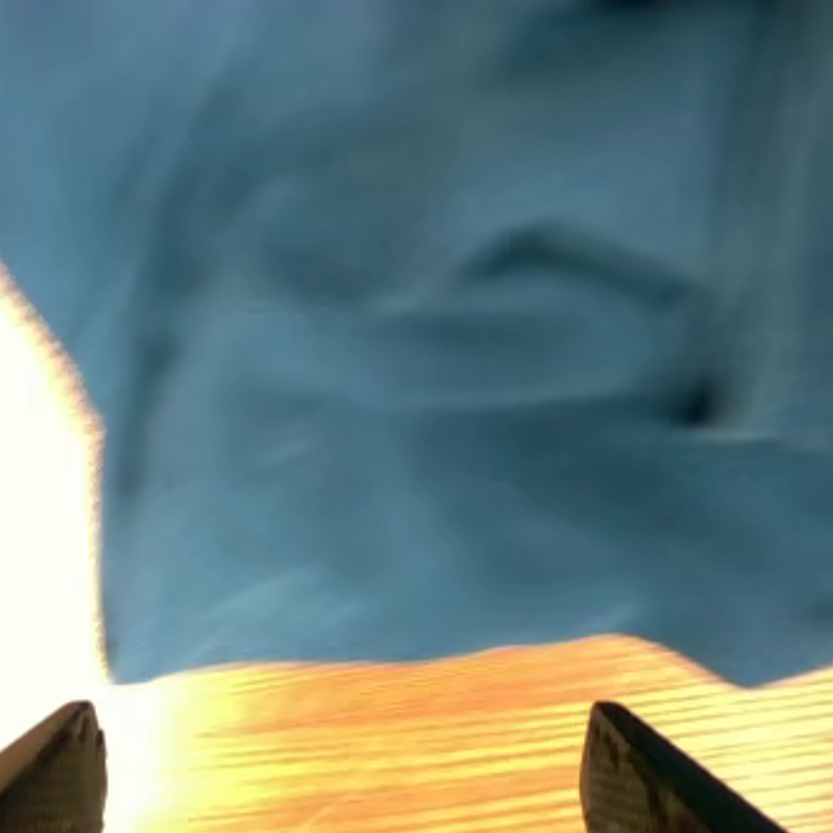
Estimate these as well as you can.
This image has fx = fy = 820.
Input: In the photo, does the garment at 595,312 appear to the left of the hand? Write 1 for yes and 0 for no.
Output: 0
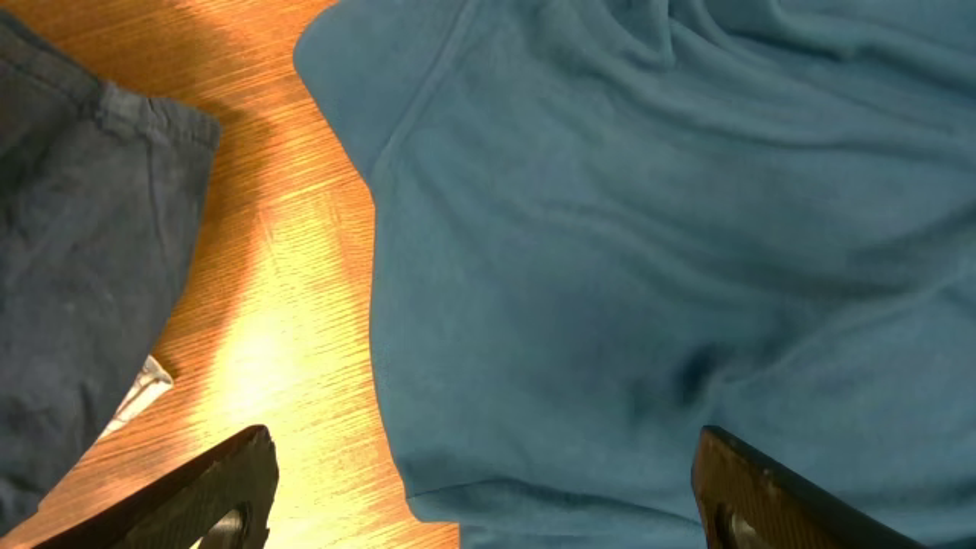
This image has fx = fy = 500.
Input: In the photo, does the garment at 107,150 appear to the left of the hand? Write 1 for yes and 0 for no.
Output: 1
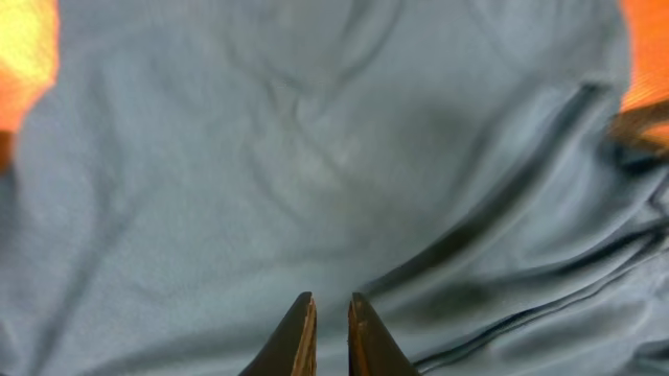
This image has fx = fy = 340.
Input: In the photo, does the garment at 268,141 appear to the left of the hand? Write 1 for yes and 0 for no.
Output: 1
